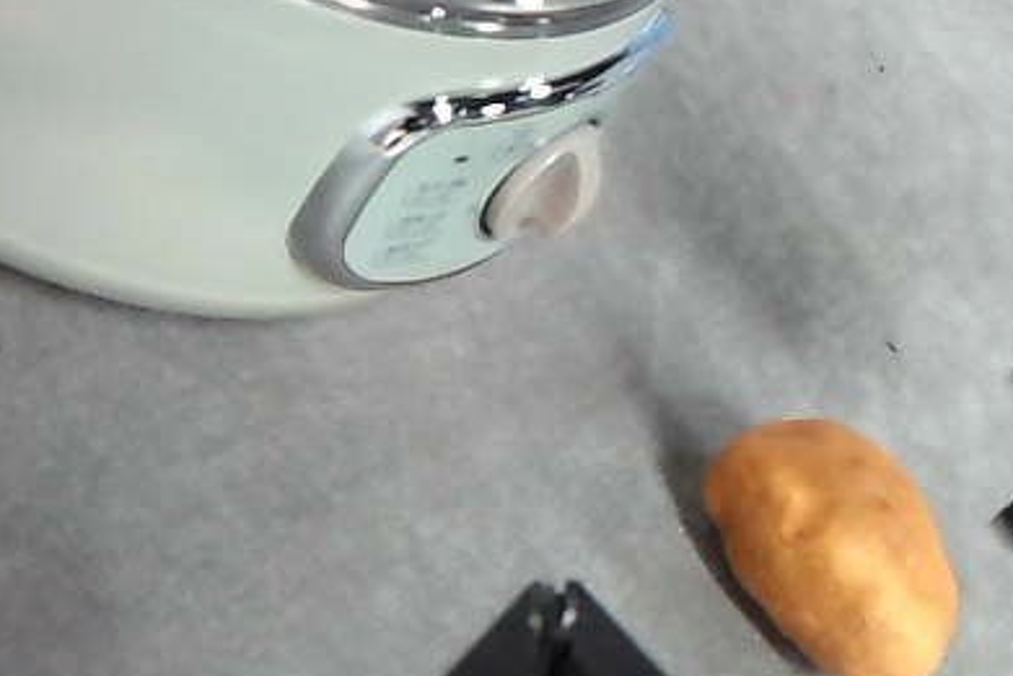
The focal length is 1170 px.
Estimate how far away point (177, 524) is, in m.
0.305
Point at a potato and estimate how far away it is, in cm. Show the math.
Location: (838, 552)
Edge pixels: (741, 433), (939, 665)
Span in the image = √((939 − 741)² + (665 − 433)²) = 305 px
Real span ≈ 9.5 cm
Distance = focal length × real span / span in the image = 1170 × 9.5 / 305 = 36.4 cm
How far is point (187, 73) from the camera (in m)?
0.235
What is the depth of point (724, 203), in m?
0.489
